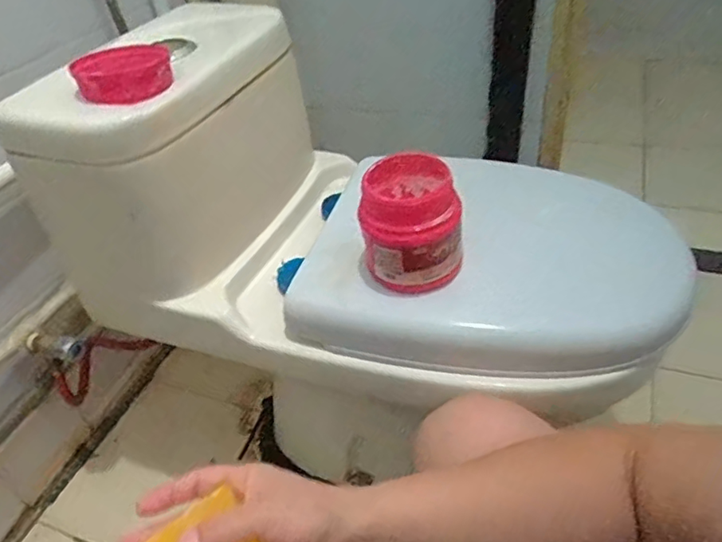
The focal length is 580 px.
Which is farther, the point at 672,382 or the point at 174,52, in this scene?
the point at 672,382

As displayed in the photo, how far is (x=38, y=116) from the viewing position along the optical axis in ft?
1.836

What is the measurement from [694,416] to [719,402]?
0.158 feet

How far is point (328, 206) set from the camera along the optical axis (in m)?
0.784

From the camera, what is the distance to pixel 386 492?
1.264 ft

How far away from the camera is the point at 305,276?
24.69 inches

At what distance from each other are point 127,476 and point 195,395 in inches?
6.75

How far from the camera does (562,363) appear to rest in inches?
21.28

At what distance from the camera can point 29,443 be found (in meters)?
0.921

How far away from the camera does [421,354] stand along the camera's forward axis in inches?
22.38

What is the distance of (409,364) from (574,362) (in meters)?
0.157

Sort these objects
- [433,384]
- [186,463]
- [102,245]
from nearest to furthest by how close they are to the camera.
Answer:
[433,384] < [102,245] < [186,463]

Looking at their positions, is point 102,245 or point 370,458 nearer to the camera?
point 102,245

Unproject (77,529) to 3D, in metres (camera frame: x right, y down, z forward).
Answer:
(-0.448, 0.409, 0.911)

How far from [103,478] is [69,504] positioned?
6.1 centimetres

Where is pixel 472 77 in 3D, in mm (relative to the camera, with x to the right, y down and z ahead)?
(218, -379, 1130)

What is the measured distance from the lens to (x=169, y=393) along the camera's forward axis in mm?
1057

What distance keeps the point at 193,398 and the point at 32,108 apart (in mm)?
635

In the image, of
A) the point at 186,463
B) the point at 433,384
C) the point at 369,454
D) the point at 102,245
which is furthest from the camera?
the point at 186,463

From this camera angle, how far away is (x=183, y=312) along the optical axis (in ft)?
2.121

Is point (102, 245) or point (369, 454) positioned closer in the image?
point (102, 245)

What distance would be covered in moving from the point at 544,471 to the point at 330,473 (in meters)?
0.588

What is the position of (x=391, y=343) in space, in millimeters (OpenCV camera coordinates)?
(31, 73, 575)
